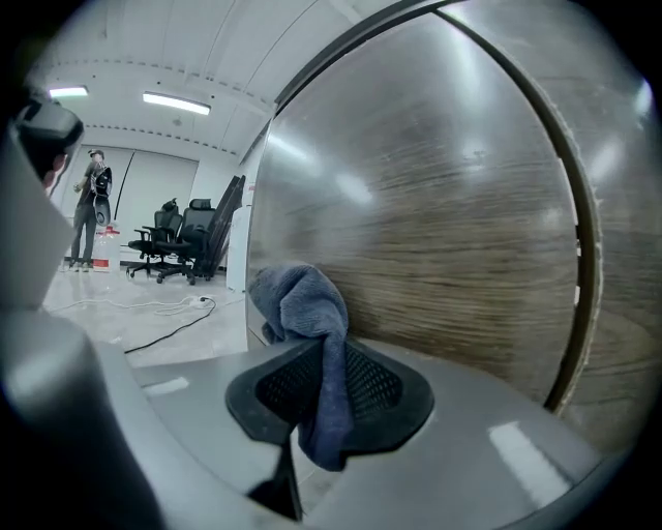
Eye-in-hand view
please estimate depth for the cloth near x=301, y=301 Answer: I'd estimate 10.5 centimeters.
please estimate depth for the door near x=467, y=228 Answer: I'd estimate 6.3 centimeters.
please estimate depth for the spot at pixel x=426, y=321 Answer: I'd estimate 7.6 centimeters.
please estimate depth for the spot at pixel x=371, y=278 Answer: I'd estimate 10.1 centimeters.
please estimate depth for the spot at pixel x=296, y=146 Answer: I'd estimate 17.9 centimeters.
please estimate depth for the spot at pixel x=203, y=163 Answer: I'd estimate 242.4 centimeters.
